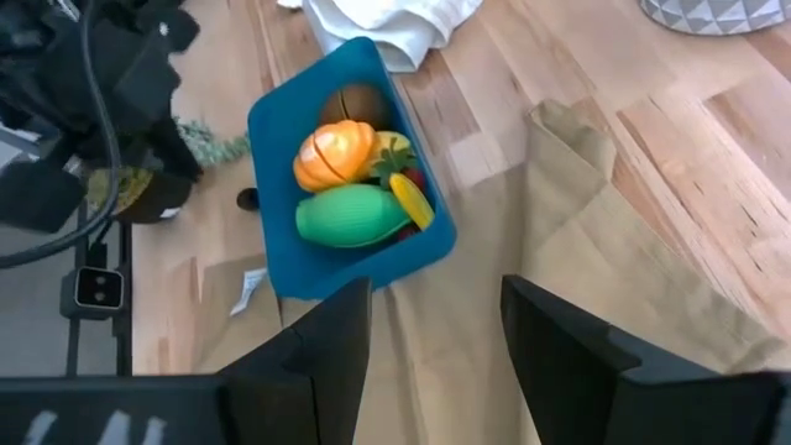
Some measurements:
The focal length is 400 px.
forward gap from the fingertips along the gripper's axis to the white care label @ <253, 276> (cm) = 23
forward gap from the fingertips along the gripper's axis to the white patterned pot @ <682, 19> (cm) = 21
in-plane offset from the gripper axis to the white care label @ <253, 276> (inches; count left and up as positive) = (+6, -5)
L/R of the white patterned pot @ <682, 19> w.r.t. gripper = right
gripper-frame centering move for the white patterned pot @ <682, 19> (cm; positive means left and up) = (-18, +9)
